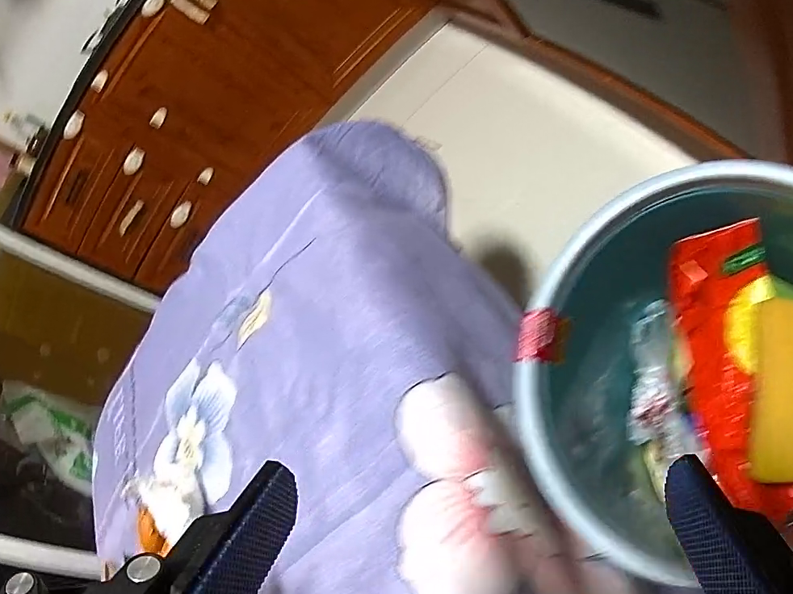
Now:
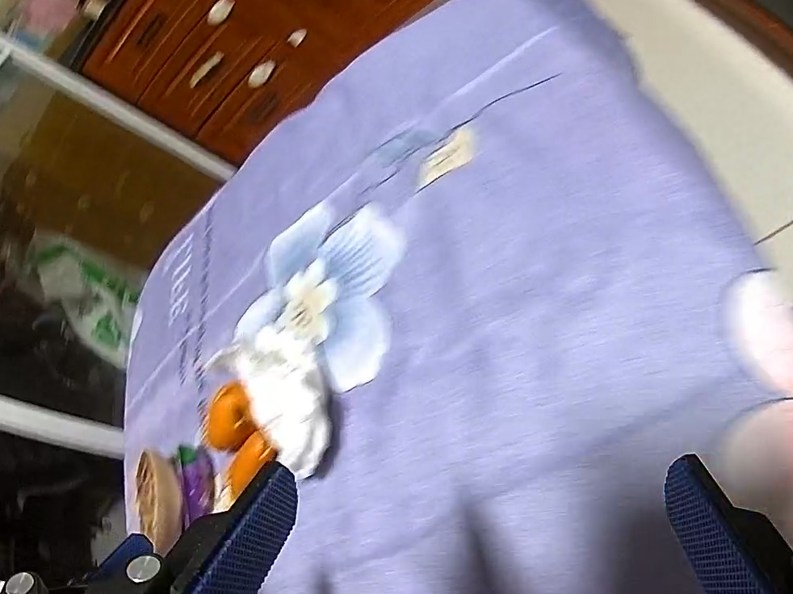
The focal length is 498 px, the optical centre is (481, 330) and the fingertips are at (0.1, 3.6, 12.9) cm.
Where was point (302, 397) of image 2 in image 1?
[183, 512]
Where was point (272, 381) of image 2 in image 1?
[160, 501]
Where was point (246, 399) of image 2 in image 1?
[151, 517]
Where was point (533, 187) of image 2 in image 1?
[299, 338]
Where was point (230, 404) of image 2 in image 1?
[148, 521]
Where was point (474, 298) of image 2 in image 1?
[270, 427]
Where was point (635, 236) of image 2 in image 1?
[348, 369]
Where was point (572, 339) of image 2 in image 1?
[319, 450]
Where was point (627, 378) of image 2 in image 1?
[347, 476]
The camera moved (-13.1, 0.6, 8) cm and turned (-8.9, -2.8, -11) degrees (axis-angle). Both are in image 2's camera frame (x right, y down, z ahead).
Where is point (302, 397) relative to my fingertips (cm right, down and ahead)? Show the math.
Match in image 1: (183, 512)
Lens distortion: too large to triangulate
Depth ≈ 24.4 cm
Right of the camera ≈ -9.3 cm
Down from the camera ≈ 3.5 cm
From the fingertips = (right, down, depth) − fingertips = (-9.3, 3.5, 24.4) − (0.1, 3.6, 12.9) = (-9.4, -0.1, 11.5) cm
Between the fingers? no
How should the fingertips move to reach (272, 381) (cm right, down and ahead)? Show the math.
Match in image 1: (160, 501)
Lens distortion: too large to triangulate
Depth ≈ 24.6 cm
Right of the camera ≈ -11.1 cm
Down from the camera ≈ 2.7 cm
From the fingertips = (right, down, depth) − fingertips = (-11.1, 2.7, 24.6) − (0.1, 3.6, 12.9) = (-11.2, -0.9, 11.7) cm
Between the fingers? no
